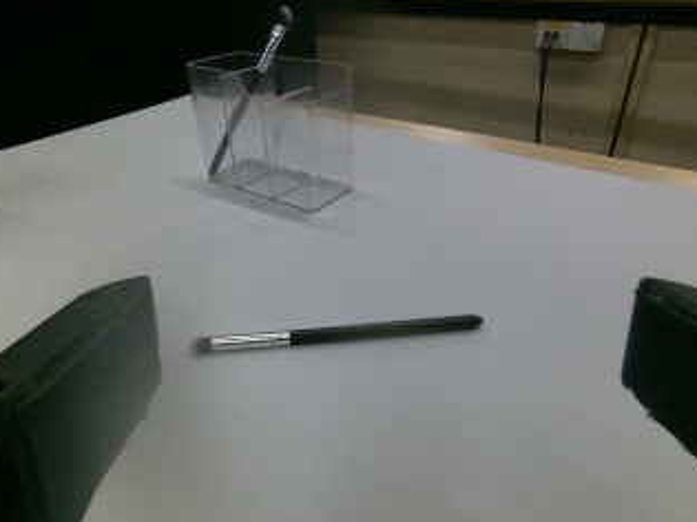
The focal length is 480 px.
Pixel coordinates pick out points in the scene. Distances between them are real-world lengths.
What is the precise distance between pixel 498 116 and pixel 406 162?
1.19 metres

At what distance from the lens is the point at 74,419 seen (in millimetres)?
64

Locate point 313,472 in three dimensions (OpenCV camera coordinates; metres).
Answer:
(-0.014, 0.083, 0.189)

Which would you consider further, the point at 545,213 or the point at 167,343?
the point at 545,213

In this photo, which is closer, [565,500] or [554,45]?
[565,500]

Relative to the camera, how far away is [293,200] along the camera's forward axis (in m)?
0.38

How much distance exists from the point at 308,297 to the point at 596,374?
15.4 cm

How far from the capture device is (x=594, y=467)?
0.18 m

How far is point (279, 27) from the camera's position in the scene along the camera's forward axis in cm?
38.9

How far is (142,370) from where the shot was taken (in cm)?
8.2

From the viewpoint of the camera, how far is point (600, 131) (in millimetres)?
1386

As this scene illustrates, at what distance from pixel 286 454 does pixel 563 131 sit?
4.867 feet

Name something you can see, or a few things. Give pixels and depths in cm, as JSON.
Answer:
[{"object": "wall socket", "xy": [571, 36], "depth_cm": 128.6}, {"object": "loose brush", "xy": [344, 332], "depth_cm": 25.1}]

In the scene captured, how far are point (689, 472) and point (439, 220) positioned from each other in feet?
0.71

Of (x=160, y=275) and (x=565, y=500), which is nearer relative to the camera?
(x=565, y=500)

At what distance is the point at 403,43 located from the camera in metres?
1.56

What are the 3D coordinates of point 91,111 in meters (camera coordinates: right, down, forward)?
(-0.490, -0.285, 0.910)

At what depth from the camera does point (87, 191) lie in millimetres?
424
